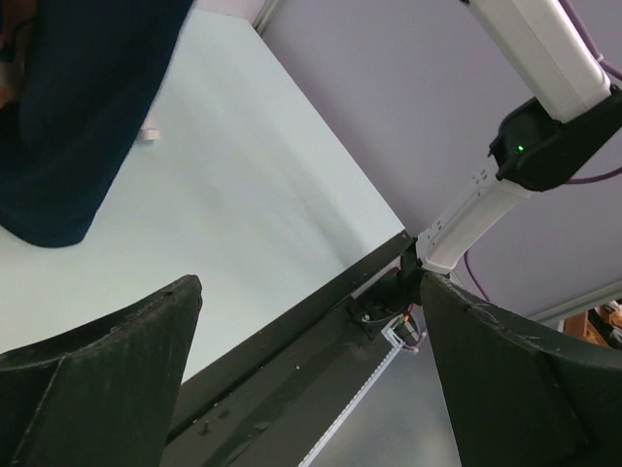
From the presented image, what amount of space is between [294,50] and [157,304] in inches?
41.28

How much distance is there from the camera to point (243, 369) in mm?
488

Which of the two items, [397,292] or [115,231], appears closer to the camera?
[115,231]

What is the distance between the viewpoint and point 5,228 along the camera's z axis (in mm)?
404

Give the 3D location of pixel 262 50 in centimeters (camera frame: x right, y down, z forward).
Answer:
(-13.3, -48.2, 97.8)

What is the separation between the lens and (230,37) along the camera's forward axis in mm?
909

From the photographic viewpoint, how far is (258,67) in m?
0.914

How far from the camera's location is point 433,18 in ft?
2.649

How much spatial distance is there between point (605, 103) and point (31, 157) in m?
0.555

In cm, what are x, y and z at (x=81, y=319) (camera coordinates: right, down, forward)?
(-25.0, 8.9, 40.3)

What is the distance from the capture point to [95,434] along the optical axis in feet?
0.260

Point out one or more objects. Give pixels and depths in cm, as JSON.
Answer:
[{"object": "navy hem", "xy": [68, 117], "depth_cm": 31.8}]

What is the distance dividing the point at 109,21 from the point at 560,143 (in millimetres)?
435

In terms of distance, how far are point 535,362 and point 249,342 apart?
18.69 inches

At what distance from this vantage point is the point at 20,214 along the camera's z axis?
389 millimetres

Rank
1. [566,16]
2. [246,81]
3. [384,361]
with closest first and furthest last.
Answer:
[566,16] → [384,361] → [246,81]

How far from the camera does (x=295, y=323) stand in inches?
22.76

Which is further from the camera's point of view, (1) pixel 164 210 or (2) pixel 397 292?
(2) pixel 397 292
